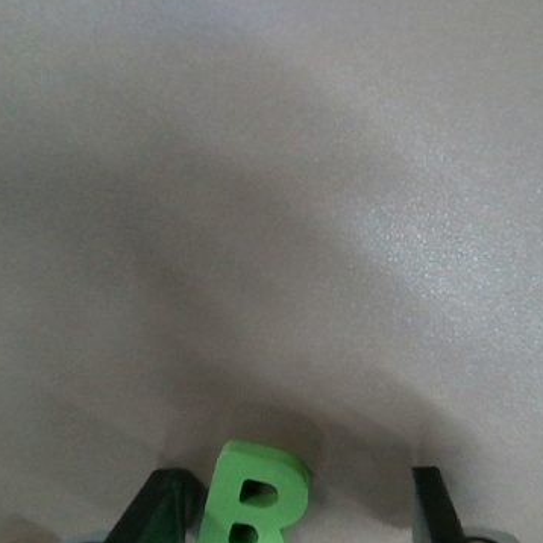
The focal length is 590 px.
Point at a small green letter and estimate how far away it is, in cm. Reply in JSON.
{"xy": [260, 484], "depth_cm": 15.3}
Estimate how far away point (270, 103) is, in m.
0.14
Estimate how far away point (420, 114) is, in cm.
14.4
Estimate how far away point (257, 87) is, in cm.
14.1
